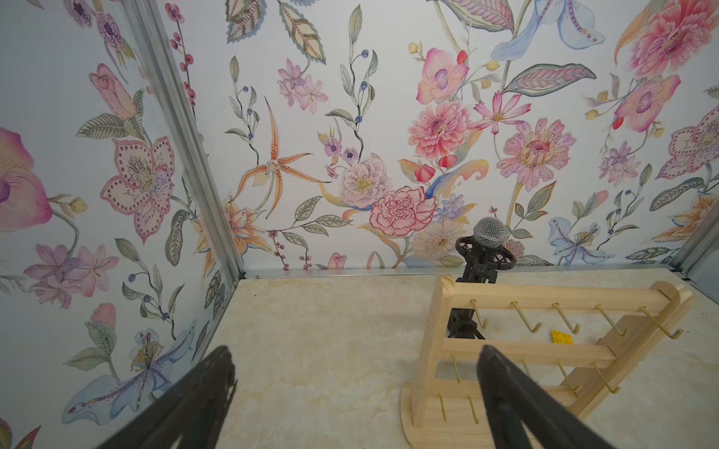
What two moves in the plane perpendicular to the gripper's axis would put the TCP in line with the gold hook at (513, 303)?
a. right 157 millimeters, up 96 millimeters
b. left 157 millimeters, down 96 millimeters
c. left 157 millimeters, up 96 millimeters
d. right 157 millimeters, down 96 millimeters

d.

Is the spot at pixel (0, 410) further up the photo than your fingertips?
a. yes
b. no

b.

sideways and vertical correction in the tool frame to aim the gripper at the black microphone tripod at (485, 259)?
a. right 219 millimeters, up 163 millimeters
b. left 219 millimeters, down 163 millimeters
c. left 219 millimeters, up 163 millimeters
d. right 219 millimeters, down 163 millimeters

d.

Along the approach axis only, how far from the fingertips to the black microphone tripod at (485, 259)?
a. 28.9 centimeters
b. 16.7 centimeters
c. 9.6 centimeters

a.

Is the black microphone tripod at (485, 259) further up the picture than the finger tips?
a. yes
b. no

a.

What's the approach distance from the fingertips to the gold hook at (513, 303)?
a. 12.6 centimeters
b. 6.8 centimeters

a.

